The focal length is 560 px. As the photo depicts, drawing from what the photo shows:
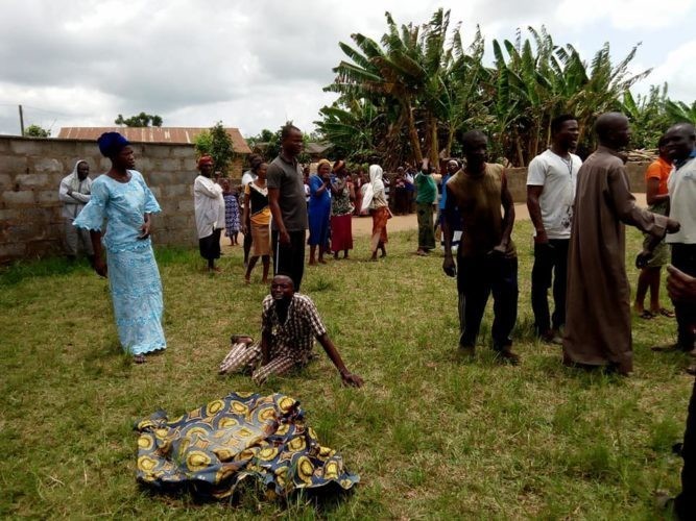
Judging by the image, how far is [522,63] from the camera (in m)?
18.0

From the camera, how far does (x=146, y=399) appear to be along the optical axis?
3.87 meters

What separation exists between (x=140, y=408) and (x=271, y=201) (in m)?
2.21

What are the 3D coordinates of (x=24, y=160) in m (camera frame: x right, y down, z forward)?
(-5.18, -1.59, 8.89)

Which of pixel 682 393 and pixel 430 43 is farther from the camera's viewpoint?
pixel 430 43

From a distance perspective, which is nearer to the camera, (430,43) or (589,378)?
(589,378)

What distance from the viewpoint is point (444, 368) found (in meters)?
4.29

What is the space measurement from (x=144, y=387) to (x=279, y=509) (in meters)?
1.99

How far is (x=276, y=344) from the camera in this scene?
14.0ft

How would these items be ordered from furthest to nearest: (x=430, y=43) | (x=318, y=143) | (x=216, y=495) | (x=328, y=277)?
(x=318, y=143)
(x=430, y=43)
(x=328, y=277)
(x=216, y=495)

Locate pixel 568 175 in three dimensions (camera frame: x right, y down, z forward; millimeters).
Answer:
(1834, -709, 4629)

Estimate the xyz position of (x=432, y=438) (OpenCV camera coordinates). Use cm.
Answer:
(49, 103, 321)

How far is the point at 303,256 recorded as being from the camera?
534 centimetres

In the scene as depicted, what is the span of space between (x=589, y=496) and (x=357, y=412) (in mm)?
1413

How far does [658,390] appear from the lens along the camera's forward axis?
3801 millimetres

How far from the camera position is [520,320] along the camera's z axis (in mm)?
5488

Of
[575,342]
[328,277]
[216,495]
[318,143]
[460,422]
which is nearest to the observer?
[216,495]

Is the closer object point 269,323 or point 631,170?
point 269,323

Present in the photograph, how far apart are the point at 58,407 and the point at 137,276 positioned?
1.33 m

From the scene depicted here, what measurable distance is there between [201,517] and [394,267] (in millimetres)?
6465

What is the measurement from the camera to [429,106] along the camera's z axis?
60.2 feet

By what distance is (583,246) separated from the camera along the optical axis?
4020 millimetres

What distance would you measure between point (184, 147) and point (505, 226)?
7975 millimetres
